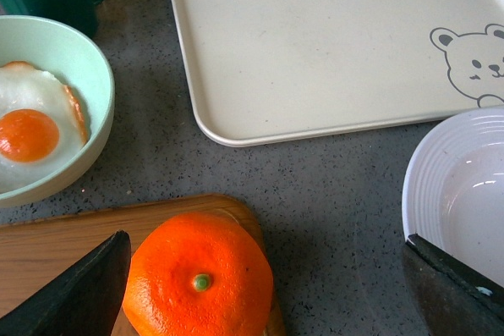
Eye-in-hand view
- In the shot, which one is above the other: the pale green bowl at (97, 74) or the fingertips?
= the pale green bowl at (97, 74)
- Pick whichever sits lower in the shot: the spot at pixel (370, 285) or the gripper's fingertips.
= the spot at pixel (370, 285)
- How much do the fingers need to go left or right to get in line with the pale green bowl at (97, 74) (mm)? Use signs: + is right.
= -99
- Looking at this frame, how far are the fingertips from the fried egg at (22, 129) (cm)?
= 18.9
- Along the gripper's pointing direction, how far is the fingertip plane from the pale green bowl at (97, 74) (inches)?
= 5.8
